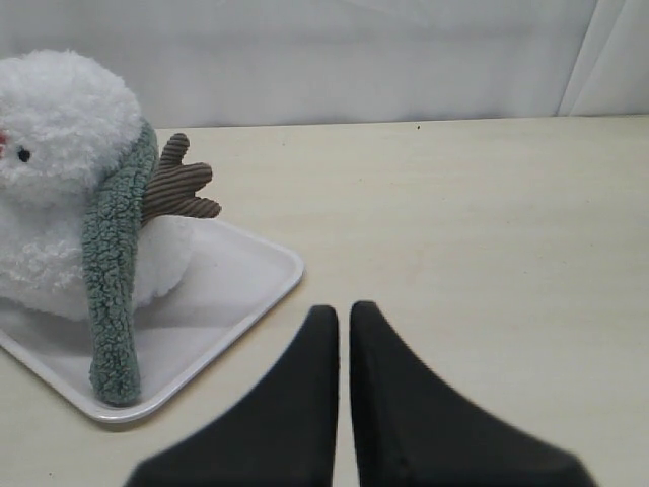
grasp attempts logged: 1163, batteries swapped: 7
Query: Compute the norm of the vector from the scarf at column 111, row 273 to the snowman at column 61, row 152. Round it.
Result: Approx. 8 centimetres
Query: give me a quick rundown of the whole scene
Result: A white plush snowman with a green scarf and a brown striped twig-like arm is on a white tray at the left, partly cut off by the frame. The rest of the pale wood-look tabletop is mostly clear, with a white curtain-like backdrop behind it. Two dark gripper fingers point in from the bottom.
Query: Depth difference? pixel column 339, row 78 vs. pixel column 502, row 428. Round it.
Result: Approx. 61 centimetres
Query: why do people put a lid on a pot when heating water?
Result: A lid traps heat and steam, so the water boils faster.
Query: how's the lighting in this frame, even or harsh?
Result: The lighting is soft and fairly even, with no harsh shadows.
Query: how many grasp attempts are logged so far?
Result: 1163 grasp attempts are logged so far.
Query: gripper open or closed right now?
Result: Nearly closed, thin gap between fingers
